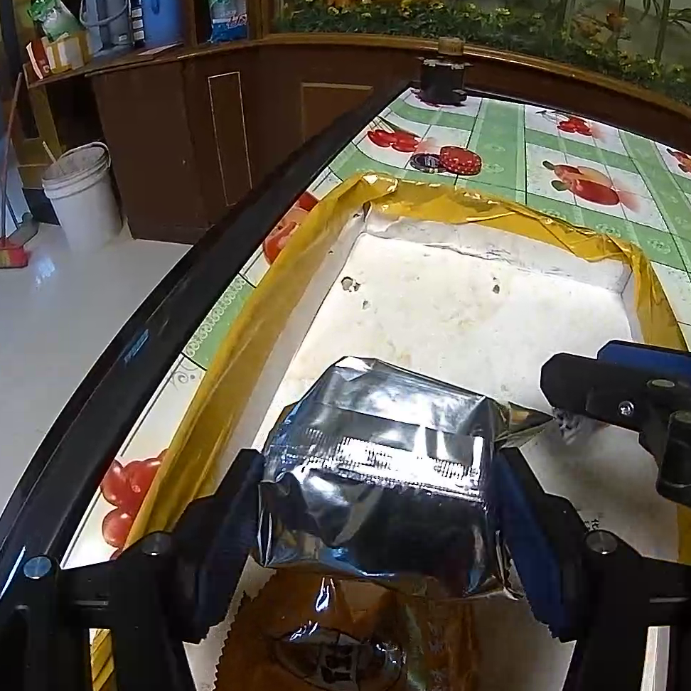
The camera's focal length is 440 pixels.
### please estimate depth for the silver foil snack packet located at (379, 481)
Around 10.4 cm.

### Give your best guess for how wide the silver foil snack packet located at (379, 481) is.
Around 6.1 cm.

